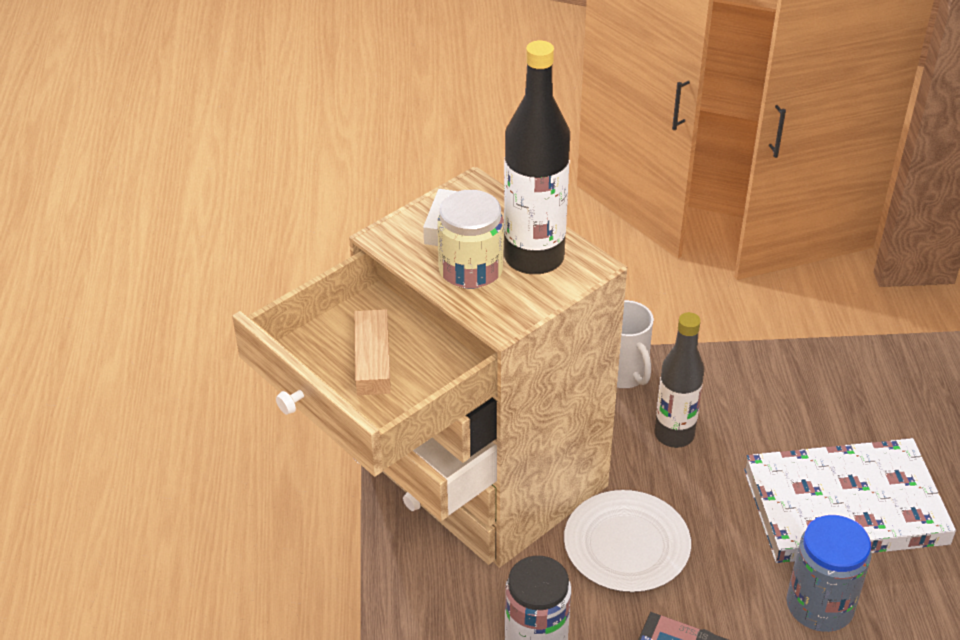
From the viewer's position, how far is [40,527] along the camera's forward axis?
2869 millimetres

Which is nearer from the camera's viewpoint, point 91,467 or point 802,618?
point 802,618

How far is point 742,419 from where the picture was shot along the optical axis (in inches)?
84.34

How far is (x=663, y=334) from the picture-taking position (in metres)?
3.264

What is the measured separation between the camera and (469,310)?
1.713m

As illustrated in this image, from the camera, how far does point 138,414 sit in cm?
309.2

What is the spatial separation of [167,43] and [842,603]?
9.648 feet

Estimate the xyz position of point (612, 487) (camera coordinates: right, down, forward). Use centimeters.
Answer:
(19.0, 24.0, 204.8)

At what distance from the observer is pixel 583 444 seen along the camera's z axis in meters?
1.930

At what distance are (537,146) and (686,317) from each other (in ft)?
1.469

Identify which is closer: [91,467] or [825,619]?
[825,619]

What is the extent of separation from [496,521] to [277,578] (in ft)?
3.291

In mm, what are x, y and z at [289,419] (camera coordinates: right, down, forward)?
(-410, 214, 3079)

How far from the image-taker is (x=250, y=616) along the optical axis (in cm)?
271.3

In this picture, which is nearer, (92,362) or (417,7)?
(92,362)

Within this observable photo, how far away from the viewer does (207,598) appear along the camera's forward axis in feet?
9.000

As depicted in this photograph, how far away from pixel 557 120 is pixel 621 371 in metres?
0.631
